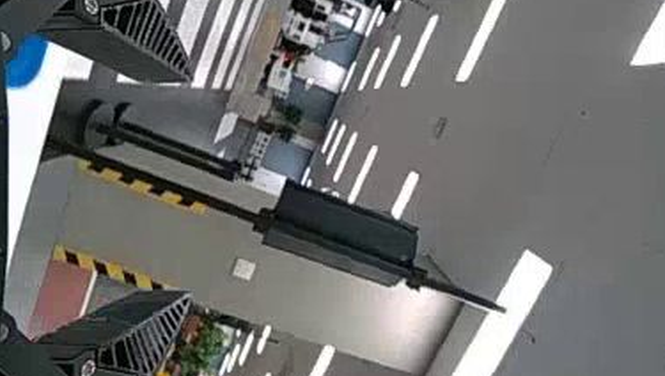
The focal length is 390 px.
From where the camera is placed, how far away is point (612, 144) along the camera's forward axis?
1.997 m

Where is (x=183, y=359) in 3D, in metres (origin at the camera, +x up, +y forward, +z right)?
(-4.483, 9.983, -3.898)

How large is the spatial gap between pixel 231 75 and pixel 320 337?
4.090 meters

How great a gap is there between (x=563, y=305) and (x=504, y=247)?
633 mm

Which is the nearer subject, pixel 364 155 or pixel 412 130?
pixel 412 130

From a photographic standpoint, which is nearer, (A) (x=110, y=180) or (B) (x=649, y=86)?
(B) (x=649, y=86)

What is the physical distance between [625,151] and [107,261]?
2985 mm

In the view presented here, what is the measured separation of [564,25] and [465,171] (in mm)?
1301

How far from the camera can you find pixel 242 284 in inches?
98.38

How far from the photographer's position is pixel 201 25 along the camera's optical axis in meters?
3.332

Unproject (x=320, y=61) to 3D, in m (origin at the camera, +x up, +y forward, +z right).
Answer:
(3.738, 11.270, -0.371)

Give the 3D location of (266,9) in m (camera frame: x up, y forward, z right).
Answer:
(2.916, 6.226, -1.074)

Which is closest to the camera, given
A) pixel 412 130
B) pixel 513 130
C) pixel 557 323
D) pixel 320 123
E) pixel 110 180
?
pixel 557 323

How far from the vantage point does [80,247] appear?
2347 mm

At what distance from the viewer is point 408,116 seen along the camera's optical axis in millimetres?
5428

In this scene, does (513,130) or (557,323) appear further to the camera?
(513,130)

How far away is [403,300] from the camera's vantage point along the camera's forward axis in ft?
8.665

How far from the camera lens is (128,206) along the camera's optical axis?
2.307 m

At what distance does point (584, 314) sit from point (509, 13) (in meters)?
2.984

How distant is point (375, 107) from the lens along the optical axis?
768.0cm

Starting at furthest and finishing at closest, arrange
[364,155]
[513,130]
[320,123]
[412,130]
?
1. [320,123]
2. [364,155]
3. [412,130]
4. [513,130]

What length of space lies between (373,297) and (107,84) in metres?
2.106

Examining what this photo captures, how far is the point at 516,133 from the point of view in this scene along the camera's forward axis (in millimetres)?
2830
